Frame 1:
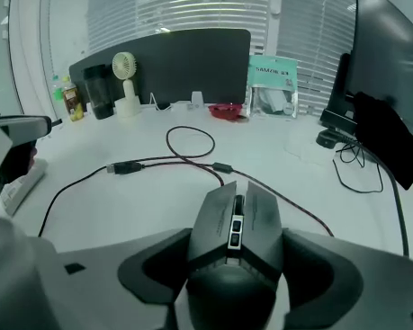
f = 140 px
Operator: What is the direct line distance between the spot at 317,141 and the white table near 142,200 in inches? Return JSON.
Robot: {"answer_in": 11.1}
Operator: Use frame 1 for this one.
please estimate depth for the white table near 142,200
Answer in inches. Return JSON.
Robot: {"answer_in": 6.4}
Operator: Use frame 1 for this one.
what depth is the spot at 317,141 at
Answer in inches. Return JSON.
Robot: {"answer_in": 7.2}
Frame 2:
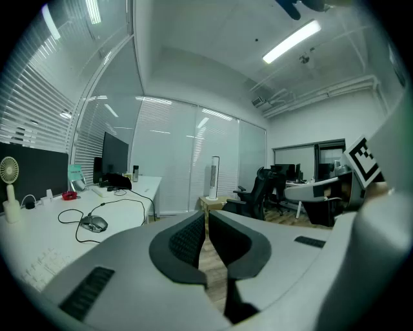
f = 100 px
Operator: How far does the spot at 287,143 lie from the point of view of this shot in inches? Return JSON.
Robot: {"answer_in": 103.0}
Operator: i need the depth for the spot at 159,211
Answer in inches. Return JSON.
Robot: {"answer_in": 64.9}
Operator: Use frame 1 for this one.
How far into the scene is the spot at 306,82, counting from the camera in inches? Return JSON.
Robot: {"answer_in": 13.4}
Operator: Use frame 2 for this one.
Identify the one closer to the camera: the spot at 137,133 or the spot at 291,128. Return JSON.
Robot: {"answer": "spot at 137,133"}
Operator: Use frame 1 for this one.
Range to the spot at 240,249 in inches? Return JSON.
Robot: {"answer_in": 3.3}
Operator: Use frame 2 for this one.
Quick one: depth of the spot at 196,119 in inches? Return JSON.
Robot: {"answer_in": 78.9}
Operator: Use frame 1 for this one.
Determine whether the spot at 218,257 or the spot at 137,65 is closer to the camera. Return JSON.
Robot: {"answer": "spot at 218,257"}
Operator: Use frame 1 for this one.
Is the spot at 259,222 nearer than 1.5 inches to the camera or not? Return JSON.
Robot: {"answer": false}
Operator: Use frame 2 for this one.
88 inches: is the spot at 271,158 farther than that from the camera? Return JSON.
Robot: {"answer": true}
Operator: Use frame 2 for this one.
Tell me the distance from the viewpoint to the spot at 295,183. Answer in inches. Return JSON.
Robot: {"answer_in": 77.9}
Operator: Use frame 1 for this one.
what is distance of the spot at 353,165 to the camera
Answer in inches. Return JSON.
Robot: {"answer_in": 6.7}
